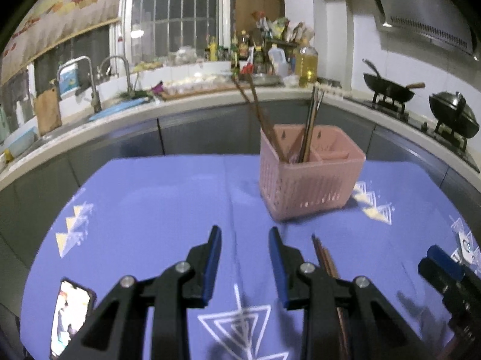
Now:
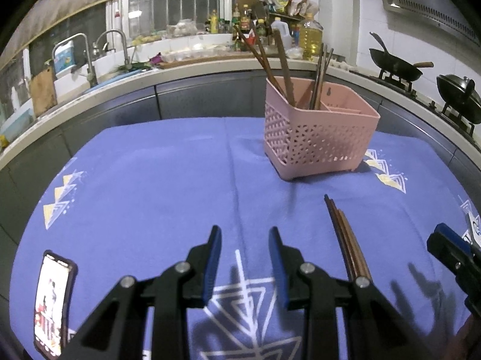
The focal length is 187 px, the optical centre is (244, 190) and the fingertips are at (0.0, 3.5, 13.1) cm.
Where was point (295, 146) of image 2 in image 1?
[285, 194]
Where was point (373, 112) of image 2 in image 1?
[360, 154]
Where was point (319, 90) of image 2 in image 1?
[309, 136]
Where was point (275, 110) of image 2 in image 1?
[268, 161]
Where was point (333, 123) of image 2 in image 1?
[319, 173]
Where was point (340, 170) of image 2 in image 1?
[328, 208]
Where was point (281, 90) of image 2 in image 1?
[272, 144]
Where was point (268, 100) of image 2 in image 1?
[262, 151]
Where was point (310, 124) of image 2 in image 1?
[298, 176]
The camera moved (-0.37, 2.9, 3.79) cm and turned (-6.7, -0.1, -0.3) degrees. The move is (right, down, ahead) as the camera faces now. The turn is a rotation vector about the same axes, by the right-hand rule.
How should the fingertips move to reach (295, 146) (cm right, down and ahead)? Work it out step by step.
Match in image 1: (285, 194)
Lens distortion: too large to triangulate
Depth ≈ 21.4 cm
Right of the camera ≈ 6.1 cm
Down from the camera ≈ -5.3 cm
Offset = (right, down, depth) - fingertips = (6.1, -5.3, 21.4) - (0.0, 3.5, 13.1) = (6.1, -8.8, 8.3) cm
Would the fingertips close on that exact spot? no
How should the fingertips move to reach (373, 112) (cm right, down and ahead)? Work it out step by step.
Match in image 1: (360, 154)
Lens distortion: too large to triangulate
Depth ≈ 22.0 cm
Right of the camera ≈ 20.0 cm
Down from the camera ≈ -12.1 cm
Offset = (right, down, depth) - fingertips = (20.0, -12.1, 22.0) - (0.0, 3.5, 13.1) = (20.0, -15.6, 8.9) cm
Would the fingertips close on that exact spot? no
